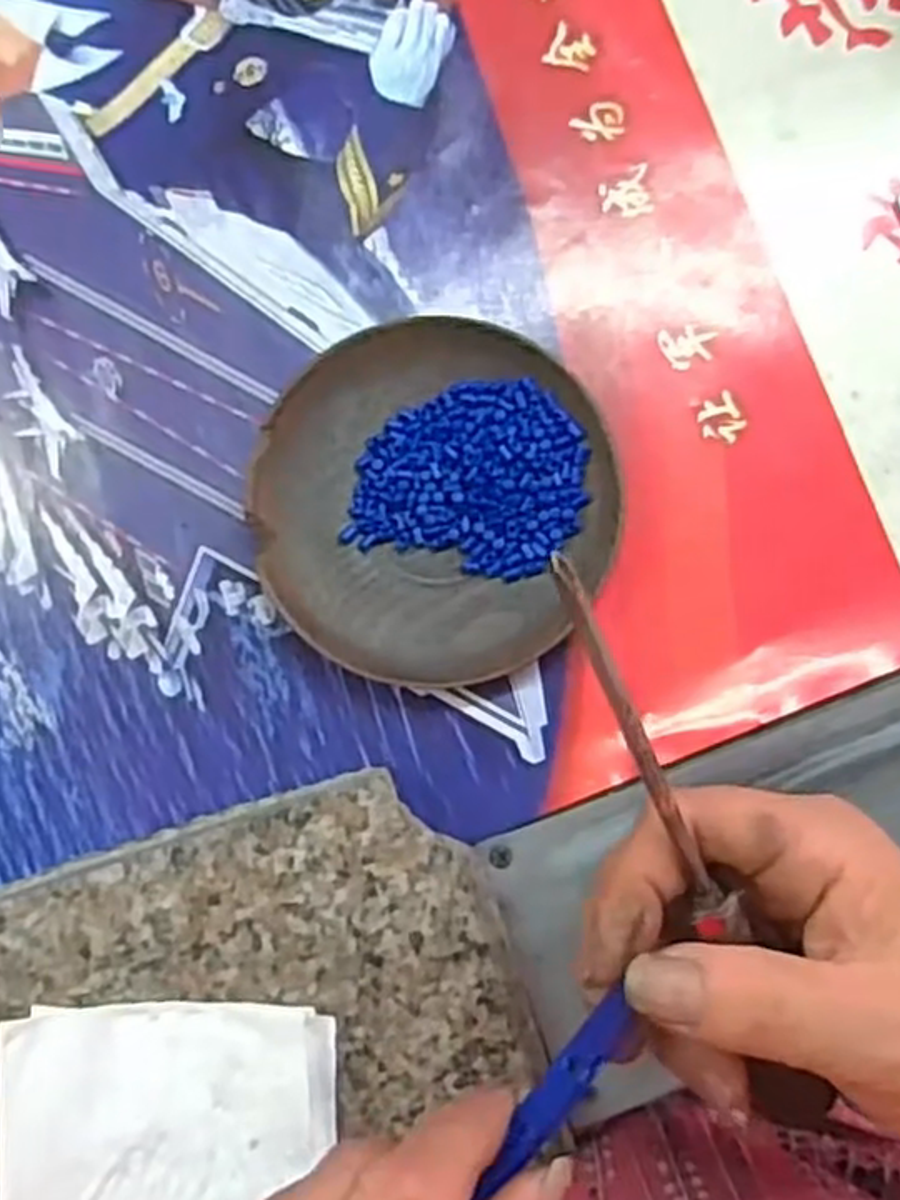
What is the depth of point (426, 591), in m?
0.331
